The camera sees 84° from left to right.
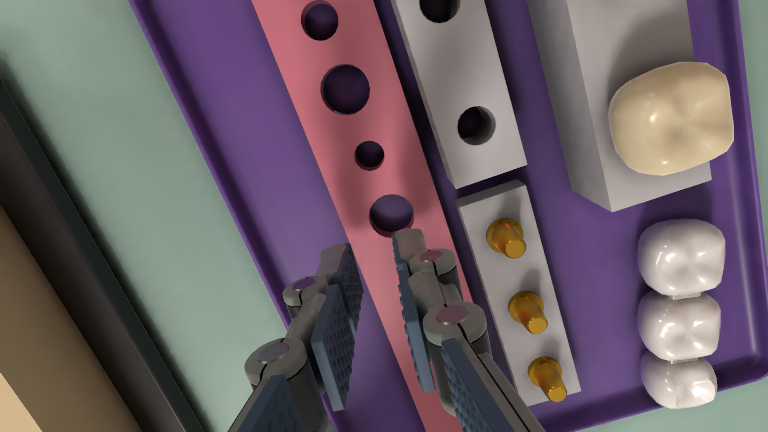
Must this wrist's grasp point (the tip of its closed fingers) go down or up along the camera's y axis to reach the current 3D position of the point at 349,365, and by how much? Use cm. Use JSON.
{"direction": "down", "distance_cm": 2.1}

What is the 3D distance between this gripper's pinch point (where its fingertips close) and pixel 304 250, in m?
0.07

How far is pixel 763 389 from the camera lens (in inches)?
9.84

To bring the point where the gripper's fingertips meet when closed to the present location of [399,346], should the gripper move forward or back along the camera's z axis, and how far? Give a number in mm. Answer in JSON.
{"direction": "forward", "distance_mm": 59}

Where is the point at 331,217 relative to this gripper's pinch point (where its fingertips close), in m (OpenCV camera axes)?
(-0.024, -0.025, 0.048)

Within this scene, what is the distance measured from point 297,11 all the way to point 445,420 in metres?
0.22

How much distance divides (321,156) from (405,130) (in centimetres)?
4.0

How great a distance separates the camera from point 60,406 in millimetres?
200

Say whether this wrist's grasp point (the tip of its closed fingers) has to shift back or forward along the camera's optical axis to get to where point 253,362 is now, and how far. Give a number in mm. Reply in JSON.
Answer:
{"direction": "back", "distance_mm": 59}

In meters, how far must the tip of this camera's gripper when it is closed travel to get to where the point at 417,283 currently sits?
0.04

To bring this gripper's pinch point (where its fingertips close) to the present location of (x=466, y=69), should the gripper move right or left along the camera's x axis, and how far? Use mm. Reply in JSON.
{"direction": "right", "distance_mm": 36}

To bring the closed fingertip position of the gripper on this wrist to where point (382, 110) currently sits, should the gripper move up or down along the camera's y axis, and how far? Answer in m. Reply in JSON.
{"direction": "up", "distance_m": 0.074}

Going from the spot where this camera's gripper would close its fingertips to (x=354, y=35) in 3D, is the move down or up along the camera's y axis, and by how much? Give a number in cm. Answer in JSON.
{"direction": "up", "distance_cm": 10.3}

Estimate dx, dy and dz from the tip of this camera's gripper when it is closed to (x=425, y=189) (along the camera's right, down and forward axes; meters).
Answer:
(0.023, -0.039, 0.034)

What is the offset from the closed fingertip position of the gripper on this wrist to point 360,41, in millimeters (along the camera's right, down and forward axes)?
(-7, -101, 16)

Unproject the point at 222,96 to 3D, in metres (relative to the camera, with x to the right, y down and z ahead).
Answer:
(-0.075, -0.056, 0.199)

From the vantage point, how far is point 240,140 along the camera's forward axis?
20.5cm

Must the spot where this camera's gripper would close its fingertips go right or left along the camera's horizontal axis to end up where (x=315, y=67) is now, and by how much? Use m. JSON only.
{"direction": "left", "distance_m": 0.027}

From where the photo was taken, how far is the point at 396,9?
17.3 centimetres
